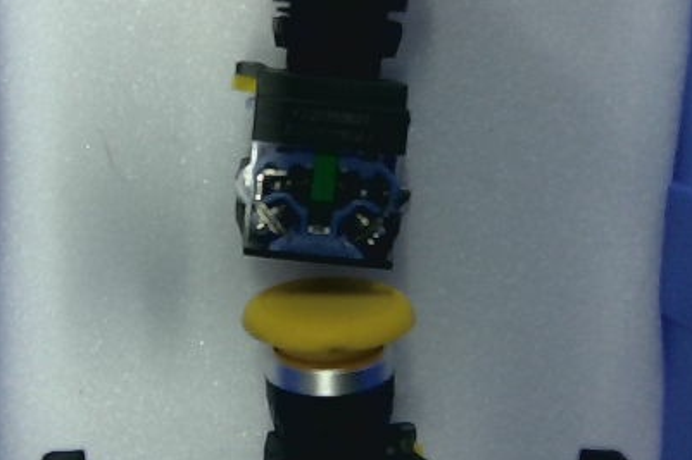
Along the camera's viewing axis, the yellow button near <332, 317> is 17.6 cm out.
